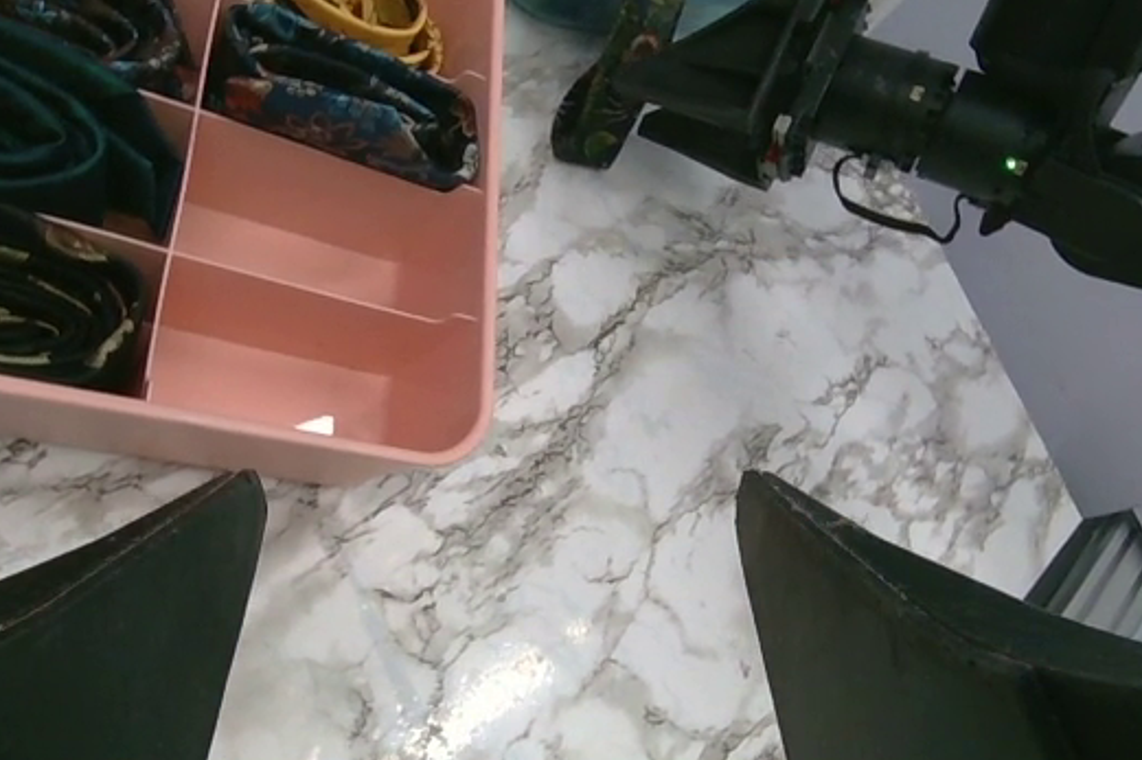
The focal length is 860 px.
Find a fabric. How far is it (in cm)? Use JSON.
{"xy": [321, 88], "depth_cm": 30.0}
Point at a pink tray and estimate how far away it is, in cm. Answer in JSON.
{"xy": [321, 329], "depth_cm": 34.8}
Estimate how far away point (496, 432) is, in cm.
42.3
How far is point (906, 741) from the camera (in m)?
0.083
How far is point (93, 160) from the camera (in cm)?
27.4
